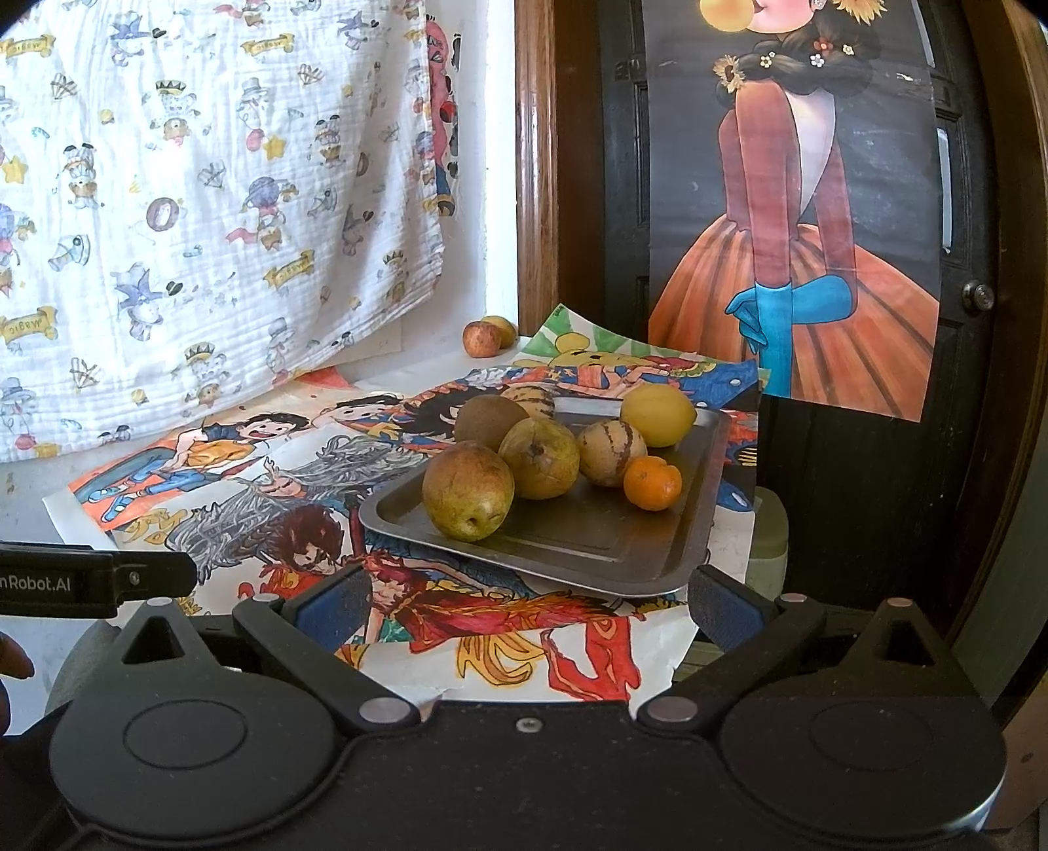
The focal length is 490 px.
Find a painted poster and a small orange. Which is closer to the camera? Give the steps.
Painted poster: at (798, 193), depth: about 71.3 cm
Small orange: at (653, 483), depth: about 29.4 cm
Comparison: 29.4 < 71.3
Answer: small orange
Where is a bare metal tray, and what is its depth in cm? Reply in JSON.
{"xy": [587, 539], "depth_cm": 28.0}
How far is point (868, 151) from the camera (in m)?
0.609
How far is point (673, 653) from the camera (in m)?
0.149
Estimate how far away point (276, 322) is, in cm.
47.7
